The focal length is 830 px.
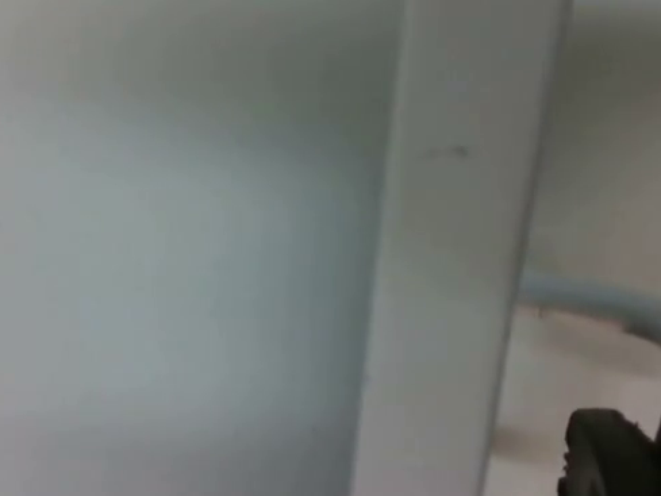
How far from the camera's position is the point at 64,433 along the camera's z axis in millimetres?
186

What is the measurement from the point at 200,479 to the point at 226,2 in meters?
0.099

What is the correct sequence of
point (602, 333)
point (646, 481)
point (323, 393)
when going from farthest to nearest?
point (323, 393)
point (602, 333)
point (646, 481)

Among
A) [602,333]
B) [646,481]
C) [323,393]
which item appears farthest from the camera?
[323,393]

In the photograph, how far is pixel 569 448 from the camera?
13.4 cm

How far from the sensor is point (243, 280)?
159 mm

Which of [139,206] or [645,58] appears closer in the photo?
[645,58]

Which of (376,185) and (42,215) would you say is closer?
(376,185)

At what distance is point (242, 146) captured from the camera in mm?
150

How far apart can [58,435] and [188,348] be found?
4.3cm

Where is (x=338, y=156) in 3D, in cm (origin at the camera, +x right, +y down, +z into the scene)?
(0.1, -1.6, 14.5)

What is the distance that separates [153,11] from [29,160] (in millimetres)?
42

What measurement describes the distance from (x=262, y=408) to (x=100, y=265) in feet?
0.144

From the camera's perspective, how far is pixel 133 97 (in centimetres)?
15.4

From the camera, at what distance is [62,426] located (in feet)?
0.609

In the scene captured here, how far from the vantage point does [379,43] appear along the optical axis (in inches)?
5.40

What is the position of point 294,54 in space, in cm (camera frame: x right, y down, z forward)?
(-0.6, -3.3, 14.2)

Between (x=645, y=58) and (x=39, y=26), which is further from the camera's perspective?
(x=39, y=26)

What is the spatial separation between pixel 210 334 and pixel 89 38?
0.061 meters

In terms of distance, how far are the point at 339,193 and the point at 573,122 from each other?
4.1 centimetres

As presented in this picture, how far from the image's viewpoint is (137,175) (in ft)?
0.522

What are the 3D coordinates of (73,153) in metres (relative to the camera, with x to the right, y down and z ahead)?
(-0.050, -0.018, 0.161)

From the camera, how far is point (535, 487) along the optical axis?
0.155m
